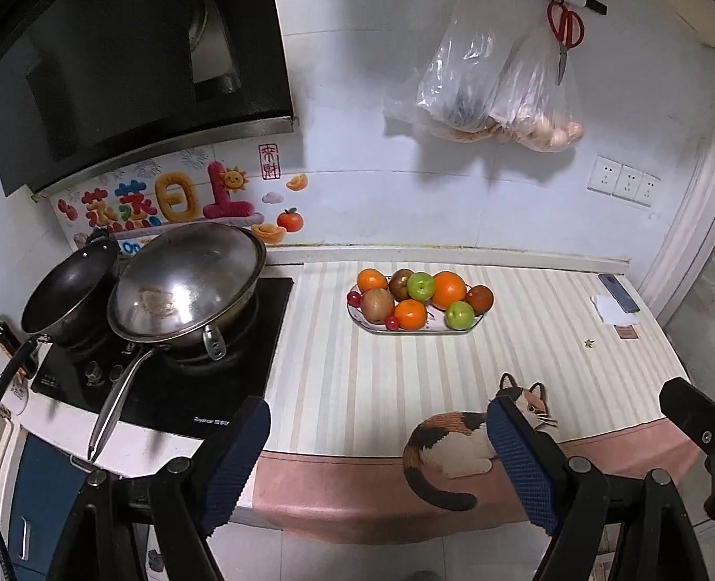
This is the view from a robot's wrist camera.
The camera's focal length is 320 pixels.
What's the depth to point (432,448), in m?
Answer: 0.427 m
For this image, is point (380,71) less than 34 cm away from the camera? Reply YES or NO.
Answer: NO
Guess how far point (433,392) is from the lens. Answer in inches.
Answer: 19.8 in
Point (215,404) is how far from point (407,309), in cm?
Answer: 38.3 cm
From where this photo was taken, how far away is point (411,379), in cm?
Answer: 52.4 cm
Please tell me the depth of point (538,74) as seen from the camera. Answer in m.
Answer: 0.389 m
